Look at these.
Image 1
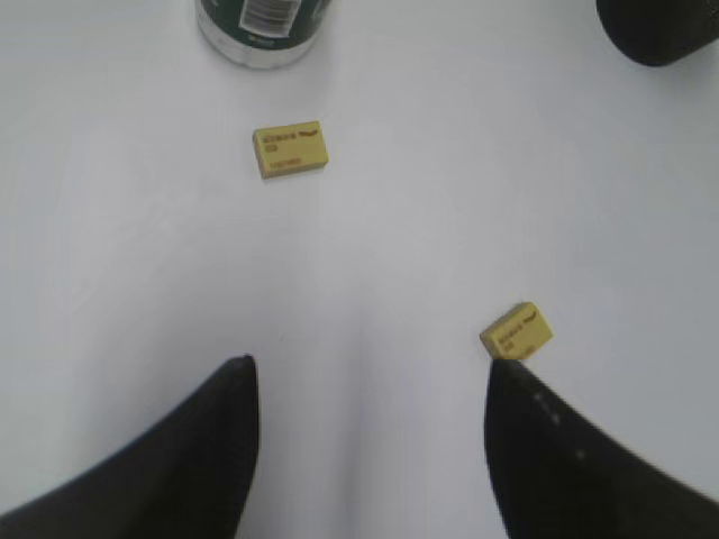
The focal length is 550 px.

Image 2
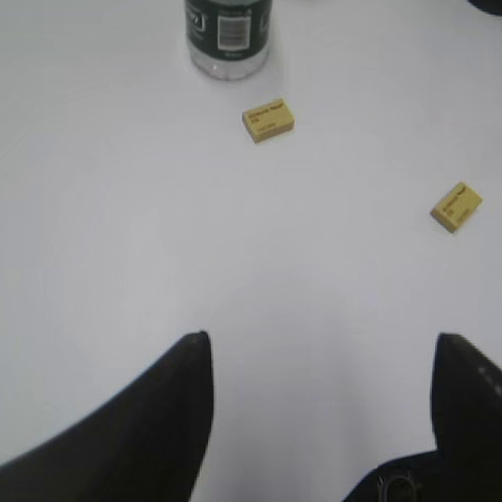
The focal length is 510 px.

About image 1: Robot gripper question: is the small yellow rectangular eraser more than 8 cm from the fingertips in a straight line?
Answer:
yep
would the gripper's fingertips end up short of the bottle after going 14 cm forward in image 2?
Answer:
yep
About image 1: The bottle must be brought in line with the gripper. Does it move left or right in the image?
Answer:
right
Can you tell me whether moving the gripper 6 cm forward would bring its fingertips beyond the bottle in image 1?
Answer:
nope
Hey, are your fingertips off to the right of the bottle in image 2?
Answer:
yep
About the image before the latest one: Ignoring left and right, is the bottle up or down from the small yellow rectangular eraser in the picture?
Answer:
up
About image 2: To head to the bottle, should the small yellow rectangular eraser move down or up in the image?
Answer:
up
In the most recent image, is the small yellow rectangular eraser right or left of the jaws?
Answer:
left
